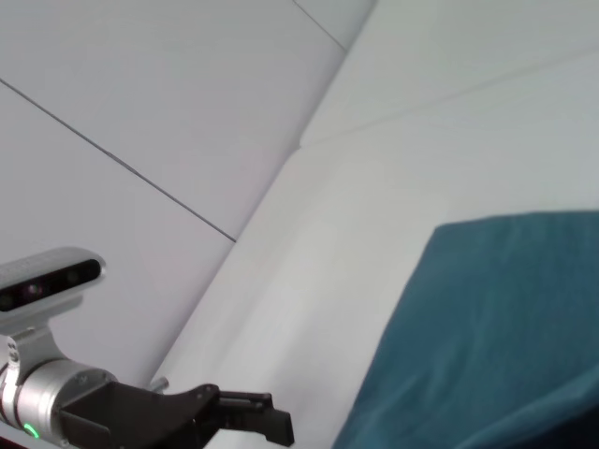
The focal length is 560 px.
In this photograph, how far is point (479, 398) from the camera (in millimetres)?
331

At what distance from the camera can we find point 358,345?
464 millimetres

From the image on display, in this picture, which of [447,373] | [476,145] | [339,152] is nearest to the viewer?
[447,373]

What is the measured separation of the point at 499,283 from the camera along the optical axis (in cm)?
37.2

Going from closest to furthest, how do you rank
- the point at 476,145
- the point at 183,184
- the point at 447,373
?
the point at 447,373
the point at 476,145
the point at 183,184

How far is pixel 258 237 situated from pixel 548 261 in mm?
518

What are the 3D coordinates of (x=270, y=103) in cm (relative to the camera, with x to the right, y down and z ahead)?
(-5.5, -20.2, 92.1)

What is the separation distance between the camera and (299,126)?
944 millimetres

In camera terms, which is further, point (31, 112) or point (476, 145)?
point (31, 112)

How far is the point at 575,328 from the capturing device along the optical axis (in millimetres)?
310

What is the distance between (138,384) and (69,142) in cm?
36.1

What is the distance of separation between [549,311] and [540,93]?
21.6 cm

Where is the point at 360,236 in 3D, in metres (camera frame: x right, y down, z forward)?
(0.057, 0.009, 0.570)

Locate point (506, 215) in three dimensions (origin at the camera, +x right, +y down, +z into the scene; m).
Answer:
(0.145, -0.008, 0.408)

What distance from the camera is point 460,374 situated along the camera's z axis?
356mm

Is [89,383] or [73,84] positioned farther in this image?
[73,84]

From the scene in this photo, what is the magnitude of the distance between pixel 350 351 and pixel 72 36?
592mm

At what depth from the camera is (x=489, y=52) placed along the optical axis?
57.2 centimetres

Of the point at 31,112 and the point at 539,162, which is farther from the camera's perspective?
the point at 31,112

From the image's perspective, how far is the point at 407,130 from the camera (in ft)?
2.039

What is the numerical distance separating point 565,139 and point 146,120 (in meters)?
0.599

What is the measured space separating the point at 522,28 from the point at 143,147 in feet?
1.736

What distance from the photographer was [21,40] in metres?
0.748
